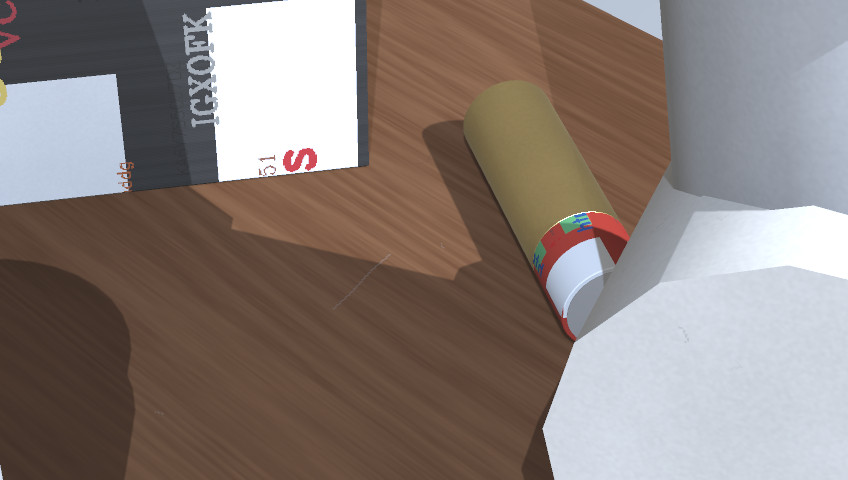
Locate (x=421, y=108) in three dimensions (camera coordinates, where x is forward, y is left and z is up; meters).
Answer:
(0.476, 0.001, 0.032)

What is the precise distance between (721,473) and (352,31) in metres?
0.22

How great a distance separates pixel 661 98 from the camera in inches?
18.87

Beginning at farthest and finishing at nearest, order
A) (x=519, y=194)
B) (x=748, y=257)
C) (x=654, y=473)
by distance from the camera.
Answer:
(x=519, y=194) → (x=654, y=473) → (x=748, y=257)

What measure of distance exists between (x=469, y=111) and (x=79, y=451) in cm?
12.3

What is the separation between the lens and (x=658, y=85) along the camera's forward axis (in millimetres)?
484

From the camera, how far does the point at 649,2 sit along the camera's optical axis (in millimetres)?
515

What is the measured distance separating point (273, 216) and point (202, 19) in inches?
1.88

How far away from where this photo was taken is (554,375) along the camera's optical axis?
401 millimetres

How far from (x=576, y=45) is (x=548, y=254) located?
0.347ft

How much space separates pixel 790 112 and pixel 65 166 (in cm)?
25.6

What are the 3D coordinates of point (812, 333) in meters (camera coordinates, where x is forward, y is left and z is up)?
(0.215, -0.042, -0.010)

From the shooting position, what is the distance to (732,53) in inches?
8.48

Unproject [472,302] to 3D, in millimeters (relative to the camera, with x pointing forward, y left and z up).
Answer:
(419, -10, -13)

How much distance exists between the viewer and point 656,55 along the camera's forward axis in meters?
0.49

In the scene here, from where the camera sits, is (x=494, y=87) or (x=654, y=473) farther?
(x=494, y=87)

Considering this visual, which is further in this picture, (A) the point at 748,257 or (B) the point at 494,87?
(B) the point at 494,87

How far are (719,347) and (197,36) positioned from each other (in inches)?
8.95

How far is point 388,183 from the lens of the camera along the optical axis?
1.482ft

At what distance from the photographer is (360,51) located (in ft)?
1.43

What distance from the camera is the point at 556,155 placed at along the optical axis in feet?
1.39

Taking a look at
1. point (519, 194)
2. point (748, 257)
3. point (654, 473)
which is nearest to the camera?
point (748, 257)
